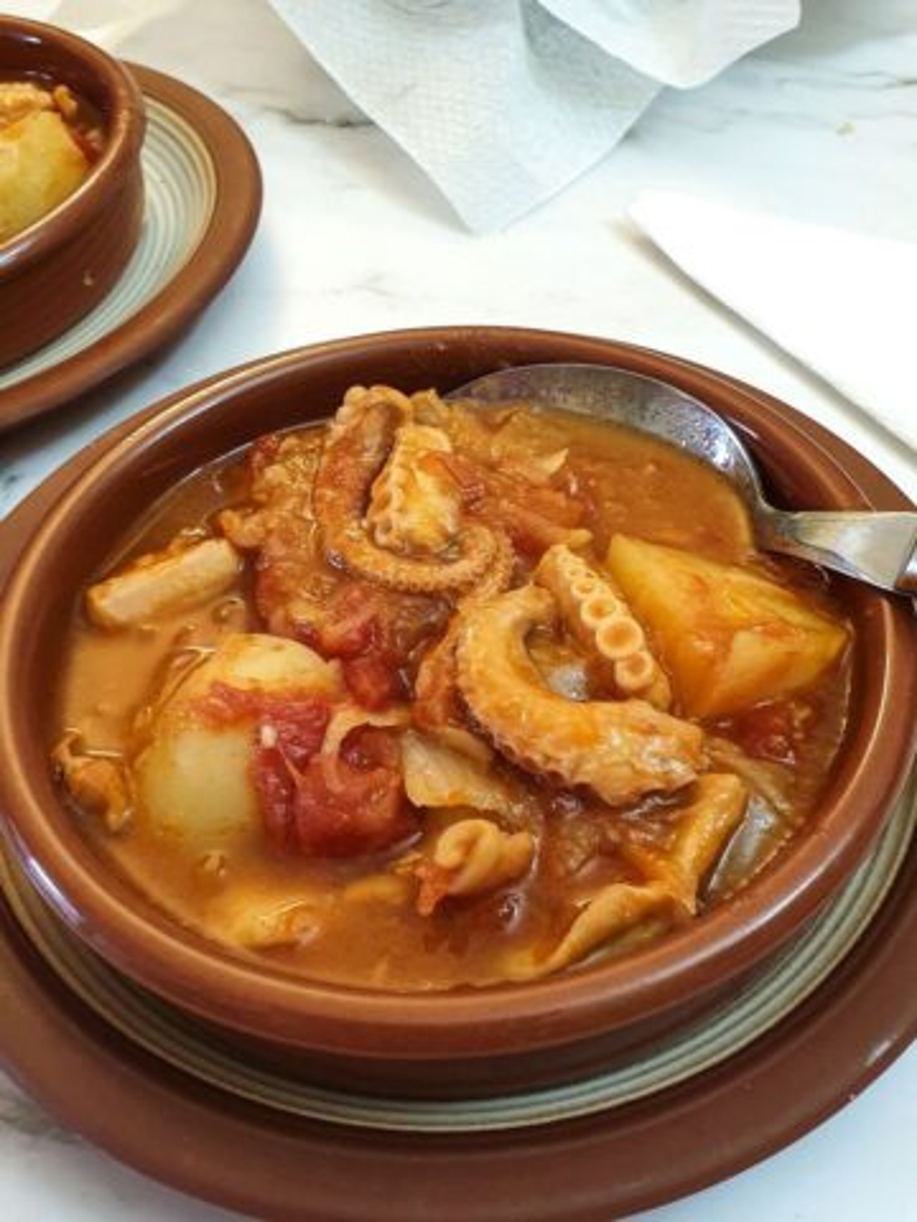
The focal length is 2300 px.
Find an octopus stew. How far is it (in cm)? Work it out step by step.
Location: (444, 693)
Opposite edges: (62, 716), (841, 670)
Size in pixels = sqrt((841 - 62)^2 + (716 - 670)^2) = 780 px
Actual size: about 14.4 cm
Distance from the camera = focal length * actual size / size in pixels = 2300 * 14.4 / 780 = 42.5 cm
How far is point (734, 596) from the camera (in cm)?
43.9
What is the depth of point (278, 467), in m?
0.48
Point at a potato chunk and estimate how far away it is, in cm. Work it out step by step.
Location: (724, 627)
Opposite edges: (607, 563), (816, 678)
Size in pixels = sqrt((816 - 607)^2 + (678 - 563)^2) = 239 px
Actual size: about 4.5 cm
Distance from the camera = focal length * actual size / size in pixels = 2300 * 4.5 / 239 = 43.3 cm
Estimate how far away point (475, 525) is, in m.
0.46
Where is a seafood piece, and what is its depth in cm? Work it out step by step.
Location: (559, 721)
Opposite edges: (459, 635), (678, 787)
Size in pixels = sqrt((678 - 459)^2 + (787 - 635)^2) = 267 px
Actual size: about 4.8 cm
Distance from the camera = focal length * actual size / size in pixels = 2300 * 4.8 / 267 = 41.3 cm
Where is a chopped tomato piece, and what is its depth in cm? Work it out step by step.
Location: (337, 798)
Opposite edges: (266, 805), (403, 793)
Size in pixels = sqrt((403 - 266)^2 + (805 - 793)^2) = 138 px
Actual size: about 2.4 cm
Distance from the camera = focal length * actual size / size in pixels = 2300 * 2.4 / 138 = 40.0 cm
